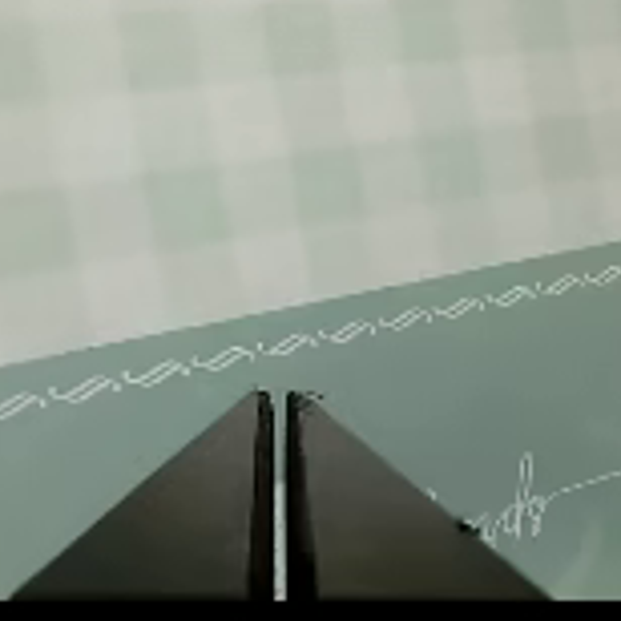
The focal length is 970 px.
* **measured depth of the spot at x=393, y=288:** 20.3 in.
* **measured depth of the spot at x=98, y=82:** 18.0 in.
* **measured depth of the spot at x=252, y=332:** 19.0 in.
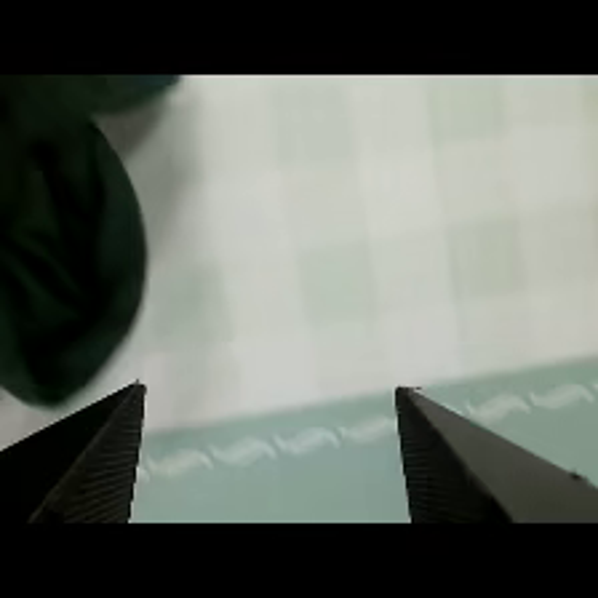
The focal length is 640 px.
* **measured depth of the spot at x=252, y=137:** 12.6 in.
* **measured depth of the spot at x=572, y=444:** 13.7 in.
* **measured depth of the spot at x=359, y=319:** 13.2 in.
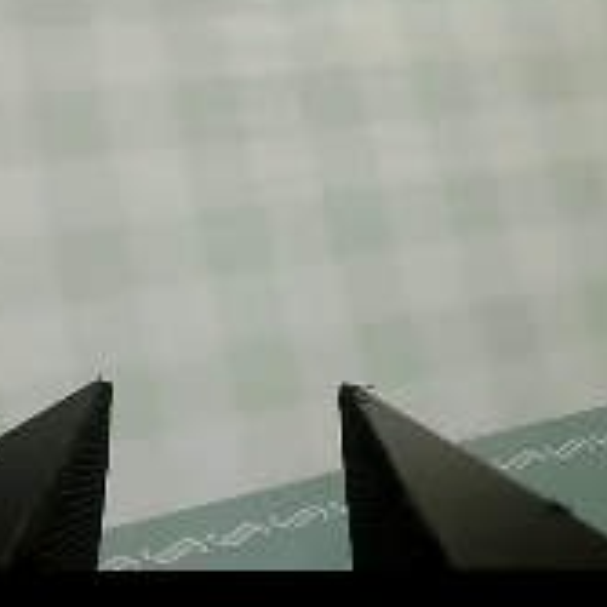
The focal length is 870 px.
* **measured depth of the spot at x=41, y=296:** 17.2 in.
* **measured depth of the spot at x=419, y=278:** 20.3 in.
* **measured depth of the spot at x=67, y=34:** 18.4 in.
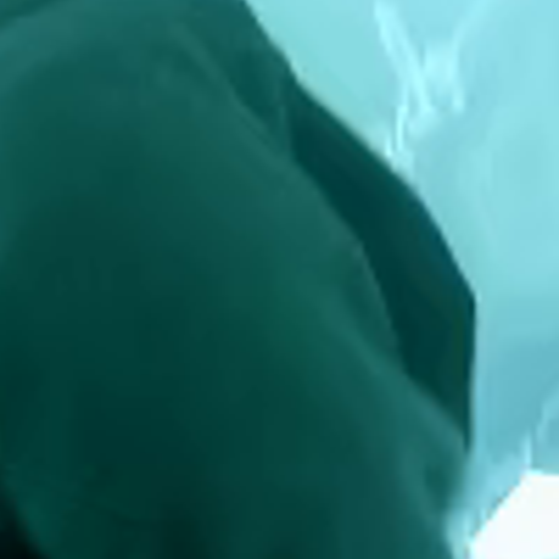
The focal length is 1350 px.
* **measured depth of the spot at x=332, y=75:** 17.9 in.
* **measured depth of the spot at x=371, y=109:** 18.0 in.
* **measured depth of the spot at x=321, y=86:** 17.8 in.
